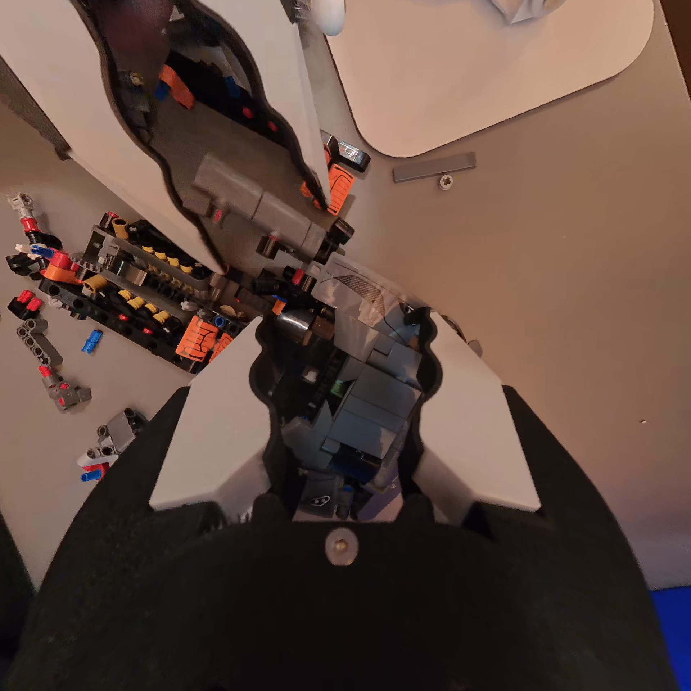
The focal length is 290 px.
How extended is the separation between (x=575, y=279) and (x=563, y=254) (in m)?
0.017

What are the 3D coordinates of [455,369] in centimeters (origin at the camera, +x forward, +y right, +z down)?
(9.7, 3.7, 0.8)

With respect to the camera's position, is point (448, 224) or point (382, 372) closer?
point (382, 372)

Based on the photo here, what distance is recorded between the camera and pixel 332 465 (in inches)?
5.68

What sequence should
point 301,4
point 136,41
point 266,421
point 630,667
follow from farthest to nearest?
point 301,4 → point 136,41 → point 266,421 → point 630,667

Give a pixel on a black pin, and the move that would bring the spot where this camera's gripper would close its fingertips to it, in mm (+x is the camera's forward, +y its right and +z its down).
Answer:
(338, 231), offset (-15, -4, -39)

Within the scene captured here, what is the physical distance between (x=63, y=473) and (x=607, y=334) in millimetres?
367

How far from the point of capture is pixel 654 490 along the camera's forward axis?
0.178m

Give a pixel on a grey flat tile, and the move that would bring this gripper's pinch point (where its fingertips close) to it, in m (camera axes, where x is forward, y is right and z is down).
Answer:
[433, 166], offset (0.020, 0.052, -0.092)

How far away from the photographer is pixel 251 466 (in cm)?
6.7

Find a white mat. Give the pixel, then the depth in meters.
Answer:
(486, 75), 0.166 meters

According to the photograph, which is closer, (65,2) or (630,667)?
(630,667)

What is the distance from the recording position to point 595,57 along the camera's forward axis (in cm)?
16.1

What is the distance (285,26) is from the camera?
0.338 feet

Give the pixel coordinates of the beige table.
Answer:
(560,299)

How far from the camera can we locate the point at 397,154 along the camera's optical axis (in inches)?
6.77

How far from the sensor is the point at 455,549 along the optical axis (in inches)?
1.94

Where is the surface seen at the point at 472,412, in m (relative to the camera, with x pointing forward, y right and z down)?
(0.081, 0.035, 0.019)

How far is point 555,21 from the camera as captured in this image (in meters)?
0.161

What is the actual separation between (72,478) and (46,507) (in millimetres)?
30

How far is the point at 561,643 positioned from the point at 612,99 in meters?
0.251
